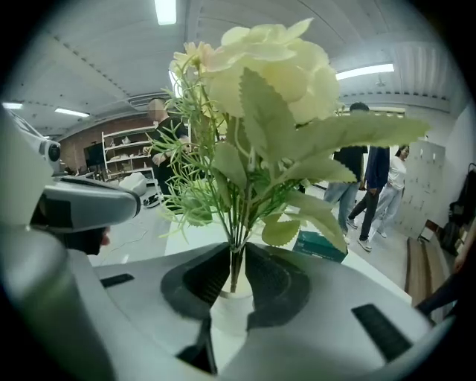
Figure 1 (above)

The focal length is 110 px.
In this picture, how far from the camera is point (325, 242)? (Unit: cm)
25.3 centimeters
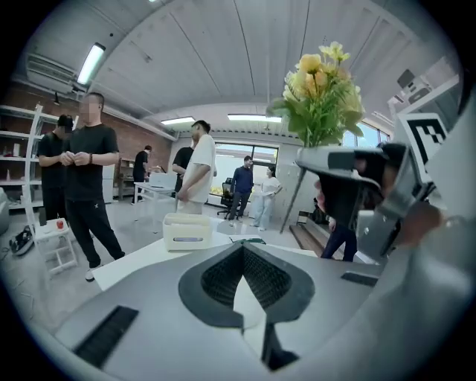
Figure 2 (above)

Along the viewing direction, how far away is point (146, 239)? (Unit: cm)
136.8 centimeters
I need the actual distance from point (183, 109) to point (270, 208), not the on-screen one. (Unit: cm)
316.4 centimeters
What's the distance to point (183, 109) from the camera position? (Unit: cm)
225.0 centimeters
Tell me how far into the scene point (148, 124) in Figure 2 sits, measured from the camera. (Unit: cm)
271.5 centimeters
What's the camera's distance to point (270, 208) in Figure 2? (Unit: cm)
248.4 centimeters
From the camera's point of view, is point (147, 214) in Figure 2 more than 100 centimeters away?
yes
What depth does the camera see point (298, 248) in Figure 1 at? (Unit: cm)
28.6 centimeters
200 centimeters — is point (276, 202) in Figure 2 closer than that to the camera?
no
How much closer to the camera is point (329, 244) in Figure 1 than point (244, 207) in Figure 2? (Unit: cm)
269.7 centimeters
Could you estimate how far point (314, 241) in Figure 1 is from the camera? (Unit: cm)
26.3 centimeters
